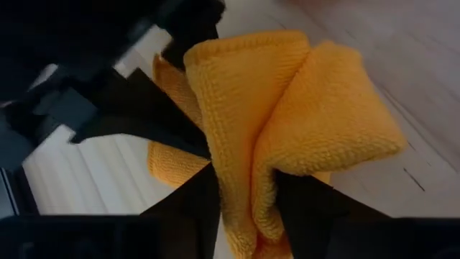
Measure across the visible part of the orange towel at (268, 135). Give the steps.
Actual span ≈ 6.9 cm
Opposite edges: (211, 162), (374, 88)
Apparent span = sqrt((374 - 211)^2 + (162 - 88)^2) = 179 px
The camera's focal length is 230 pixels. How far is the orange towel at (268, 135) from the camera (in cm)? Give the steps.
Distance from the camera = focal length * actual span / apparent span = 230 * 6.9 / 179 = 8.9 cm
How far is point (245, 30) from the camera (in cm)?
16.3
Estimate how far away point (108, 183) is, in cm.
23.6
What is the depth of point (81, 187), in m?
0.259
